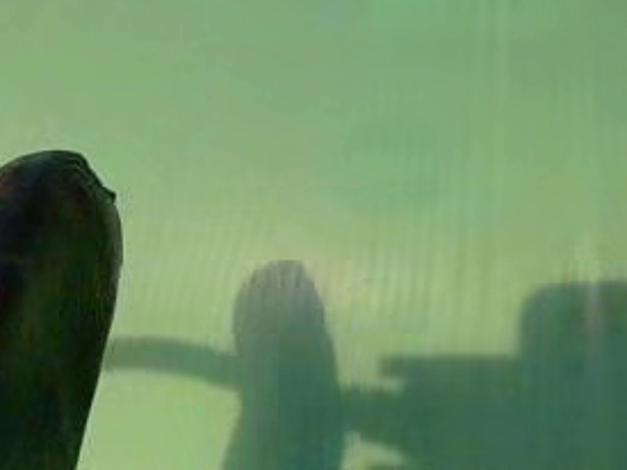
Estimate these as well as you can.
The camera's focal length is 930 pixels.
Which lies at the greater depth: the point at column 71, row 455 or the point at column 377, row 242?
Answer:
the point at column 377, row 242
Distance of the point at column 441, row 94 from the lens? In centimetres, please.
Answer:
18.2 cm
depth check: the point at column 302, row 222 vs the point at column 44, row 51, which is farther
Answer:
the point at column 44, row 51
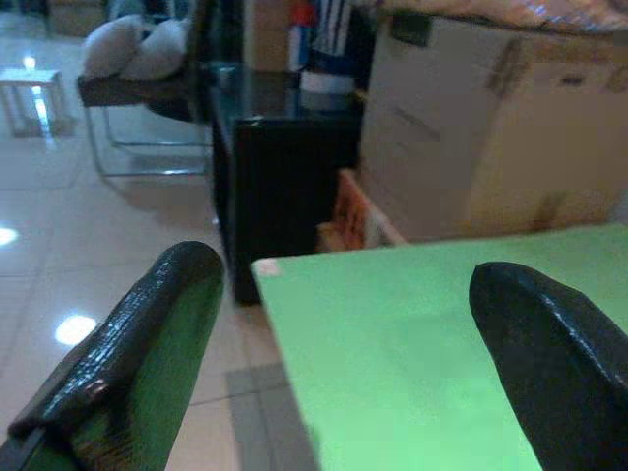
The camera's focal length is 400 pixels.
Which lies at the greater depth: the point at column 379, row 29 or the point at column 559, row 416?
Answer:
the point at column 379, row 29
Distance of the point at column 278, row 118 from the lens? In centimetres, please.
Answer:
83.3 cm
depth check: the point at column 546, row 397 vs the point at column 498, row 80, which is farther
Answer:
the point at column 498, row 80
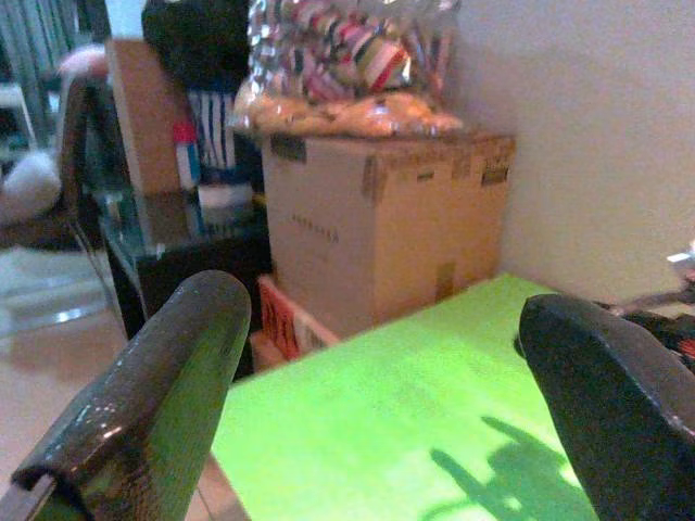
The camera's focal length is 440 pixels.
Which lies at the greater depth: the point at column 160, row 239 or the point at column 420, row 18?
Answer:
the point at column 160, row 239
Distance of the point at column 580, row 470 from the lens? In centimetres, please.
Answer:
8.0 cm
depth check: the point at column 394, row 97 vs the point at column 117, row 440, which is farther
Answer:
the point at column 394, row 97
